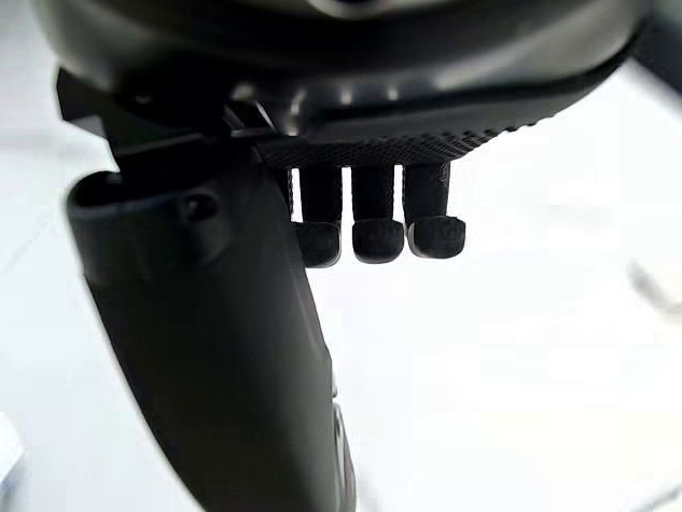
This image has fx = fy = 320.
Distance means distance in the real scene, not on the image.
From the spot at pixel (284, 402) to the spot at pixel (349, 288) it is 382 mm.
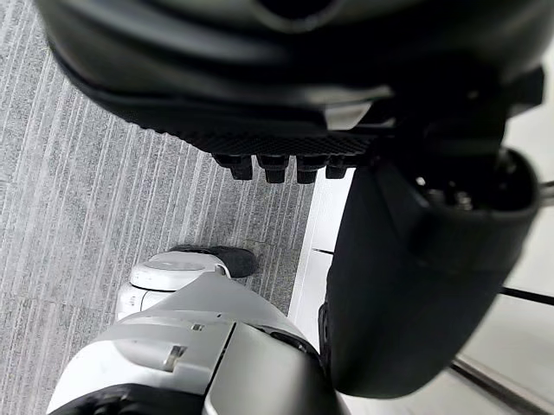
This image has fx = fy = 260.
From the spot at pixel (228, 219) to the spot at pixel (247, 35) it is 571 mm.
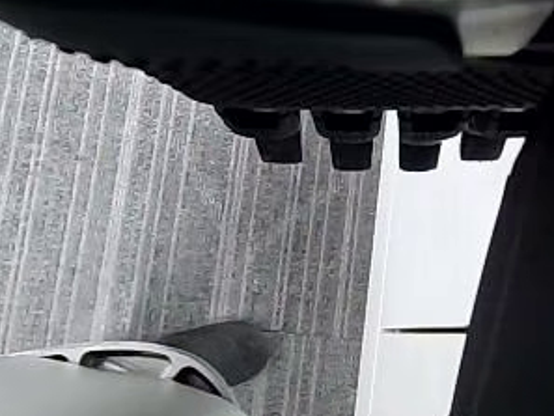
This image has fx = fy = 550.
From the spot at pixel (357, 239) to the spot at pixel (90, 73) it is 334 mm.
